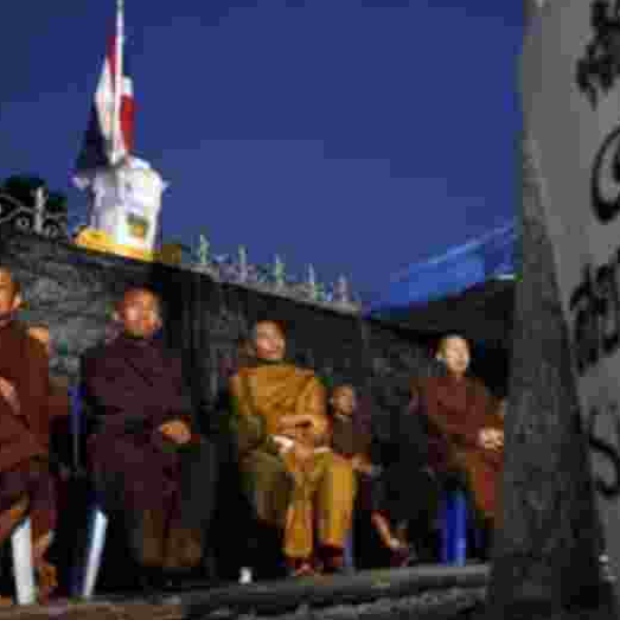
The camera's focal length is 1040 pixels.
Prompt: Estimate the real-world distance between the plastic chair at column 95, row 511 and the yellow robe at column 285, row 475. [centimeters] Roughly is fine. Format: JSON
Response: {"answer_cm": 77}

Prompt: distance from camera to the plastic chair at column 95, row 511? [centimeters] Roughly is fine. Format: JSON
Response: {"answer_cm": 383}

